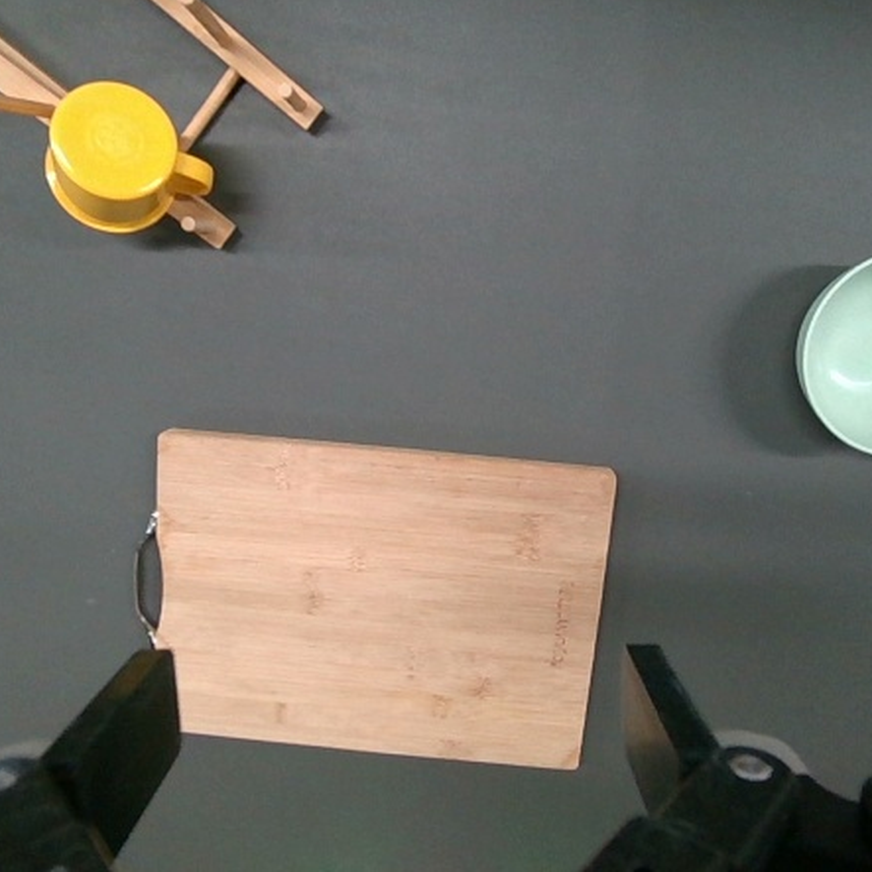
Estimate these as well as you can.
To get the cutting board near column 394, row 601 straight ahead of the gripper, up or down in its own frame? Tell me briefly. Move the gripper down.
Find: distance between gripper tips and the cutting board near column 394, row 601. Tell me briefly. Approximately 412 mm.
